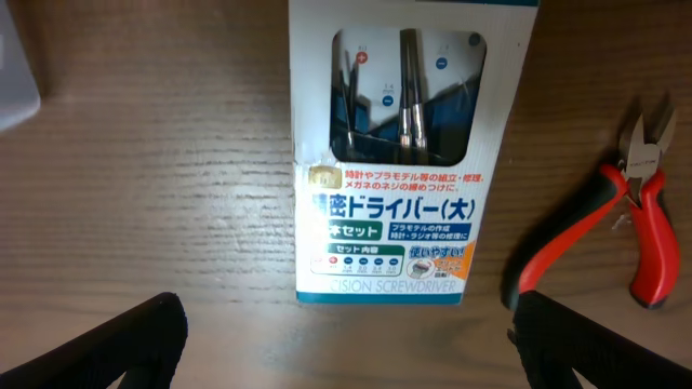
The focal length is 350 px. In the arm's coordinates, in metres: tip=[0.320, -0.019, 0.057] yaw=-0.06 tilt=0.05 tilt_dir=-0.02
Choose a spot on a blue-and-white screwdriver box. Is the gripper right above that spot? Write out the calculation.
Blue-and-white screwdriver box: at (402, 195)
Going straight down, the gripper lands at: (337, 229)
Gap right in the picture ≈ 0.024 m
Gap up in the picture ≈ 0.015 m
Picture right, in the arm's axes = (cos(yaw), sin(yaw)) = (cos(-0.06), sin(-0.06)) = (0.998, -0.060)
Picture up, in the arm's axes = (-sin(yaw), cos(yaw)) = (0.060, 0.998)
Move = gap right * picture right + gap up * picture up = 0.024 * (0.998, -0.060) + 0.015 * (0.060, 0.998) = (0.025, 0.014) m
Goal = tip + move = (0.320, -0.019) + (0.025, 0.014) = (0.345, -0.005) m
Distance to move = sqrt(0.025^2 + 0.014^2) = 0.029 m
Lined up (within 0.02 m)? 0.029 >= 0.02, so no
